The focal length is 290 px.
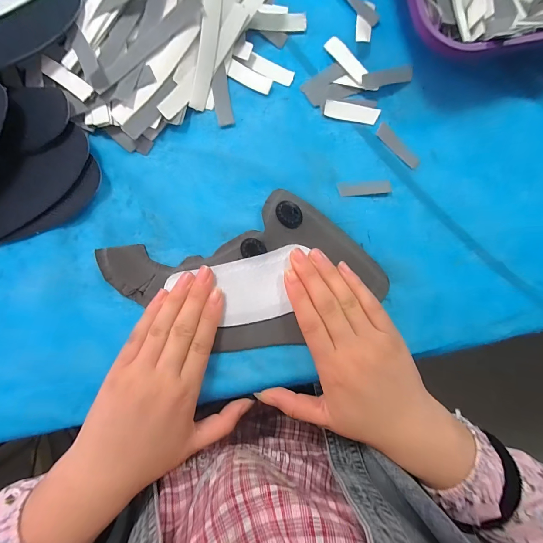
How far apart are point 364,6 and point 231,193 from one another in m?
0.192

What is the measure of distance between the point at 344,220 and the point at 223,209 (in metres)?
0.104

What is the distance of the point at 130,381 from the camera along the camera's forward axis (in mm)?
207

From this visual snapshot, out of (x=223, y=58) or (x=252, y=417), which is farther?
(x=252, y=417)

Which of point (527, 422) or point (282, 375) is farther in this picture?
point (527, 422)

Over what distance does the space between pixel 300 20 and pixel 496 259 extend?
0.265 metres

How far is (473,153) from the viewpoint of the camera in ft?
0.828

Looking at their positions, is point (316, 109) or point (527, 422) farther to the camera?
point (527, 422)

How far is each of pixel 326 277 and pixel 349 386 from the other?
0.084 meters

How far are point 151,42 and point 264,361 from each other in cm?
26.8

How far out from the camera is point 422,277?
24.9cm

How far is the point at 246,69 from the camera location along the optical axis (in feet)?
0.791

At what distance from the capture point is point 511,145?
9.87 inches

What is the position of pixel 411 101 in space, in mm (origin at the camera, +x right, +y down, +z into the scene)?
(121, -147, 250)

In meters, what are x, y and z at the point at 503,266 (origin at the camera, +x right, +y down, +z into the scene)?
(0.206, -0.004, 0.256)

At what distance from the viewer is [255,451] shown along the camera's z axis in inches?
9.90

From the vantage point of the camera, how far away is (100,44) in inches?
8.82

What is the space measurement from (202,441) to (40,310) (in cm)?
16.8

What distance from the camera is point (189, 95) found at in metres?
0.234

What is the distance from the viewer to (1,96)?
0.211 meters

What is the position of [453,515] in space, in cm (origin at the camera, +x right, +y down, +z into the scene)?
(13.2, 17.7, 21.0)

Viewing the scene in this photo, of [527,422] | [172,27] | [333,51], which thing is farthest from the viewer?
[527,422]

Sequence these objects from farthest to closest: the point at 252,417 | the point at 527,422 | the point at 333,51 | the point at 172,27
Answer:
the point at 527,422 → the point at 252,417 → the point at 333,51 → the point at 172,27
